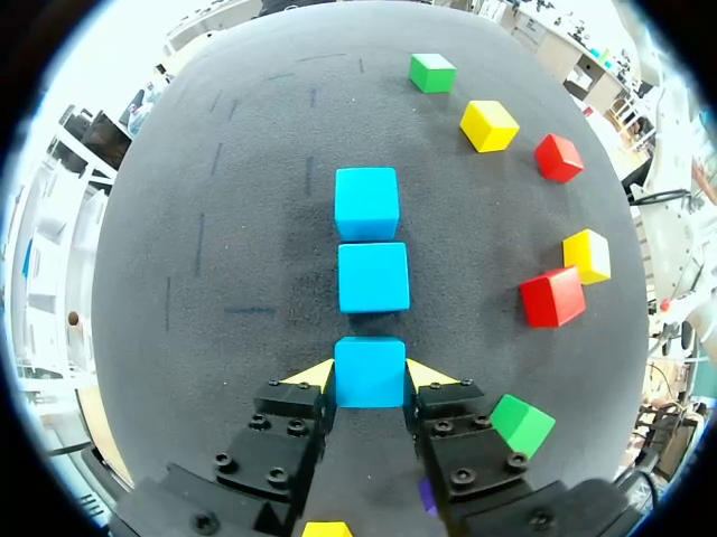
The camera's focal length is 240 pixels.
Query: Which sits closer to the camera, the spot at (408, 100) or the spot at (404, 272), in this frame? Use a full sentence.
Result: In the comparison between the spot at (408, 100) and the spot at (404, 272), the closer to the camera is the spot at (404, 272).
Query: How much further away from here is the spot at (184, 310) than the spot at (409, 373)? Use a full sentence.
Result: The camera's distance to the spot at (184, 310) is greater than its distance to the spot at (409, 373) by 36 millimetres.
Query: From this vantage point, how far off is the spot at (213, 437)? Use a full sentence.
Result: In this image, the depth of the spot at (213, 437) is roughly 109 millimetres.
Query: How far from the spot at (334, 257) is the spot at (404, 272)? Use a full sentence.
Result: The spot at (404, 272) and the spot at (334, 257) sit about 48 millimetres from each other.
